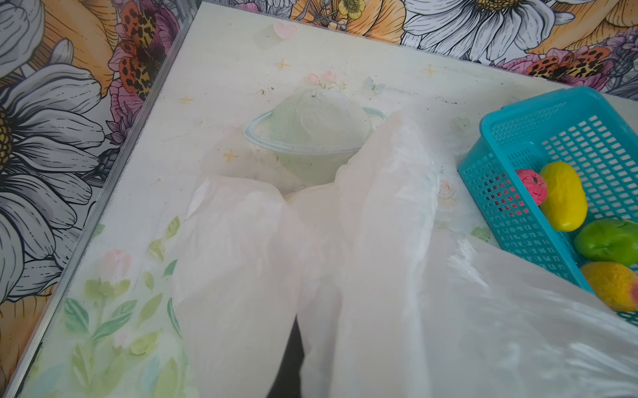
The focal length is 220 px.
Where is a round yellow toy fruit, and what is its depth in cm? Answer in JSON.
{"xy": [563, 208], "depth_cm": 36.8}
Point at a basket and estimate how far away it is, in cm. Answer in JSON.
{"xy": [566, 126], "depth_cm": 41.5}
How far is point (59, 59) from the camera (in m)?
0.29
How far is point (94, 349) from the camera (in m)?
0.28
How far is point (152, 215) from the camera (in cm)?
33.7
